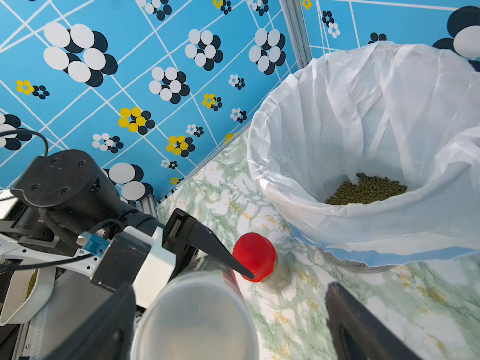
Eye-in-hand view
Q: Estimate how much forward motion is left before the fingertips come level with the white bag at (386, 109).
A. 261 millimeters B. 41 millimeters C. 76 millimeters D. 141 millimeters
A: A
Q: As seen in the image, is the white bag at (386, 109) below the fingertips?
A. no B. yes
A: A
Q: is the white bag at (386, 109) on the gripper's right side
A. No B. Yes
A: B
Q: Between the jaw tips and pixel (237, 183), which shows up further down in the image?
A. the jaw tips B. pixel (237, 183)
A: A
